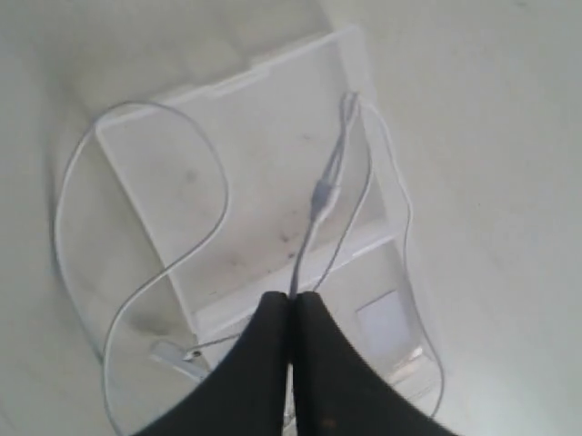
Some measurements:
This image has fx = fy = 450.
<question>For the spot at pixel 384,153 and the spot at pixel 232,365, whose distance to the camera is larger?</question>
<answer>The spot at pixel 384,153, it's more distant.</answer>
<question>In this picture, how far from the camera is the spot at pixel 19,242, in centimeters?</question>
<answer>That's 17.5 cm.</answer>
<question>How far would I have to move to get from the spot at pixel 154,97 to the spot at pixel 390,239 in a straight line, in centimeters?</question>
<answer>Roughly 13.2 cm in a straight line.</answer>
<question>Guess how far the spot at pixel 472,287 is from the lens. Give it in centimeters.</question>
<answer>25.4 cm.</answer>
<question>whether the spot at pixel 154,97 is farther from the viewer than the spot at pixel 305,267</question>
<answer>No.</answer>
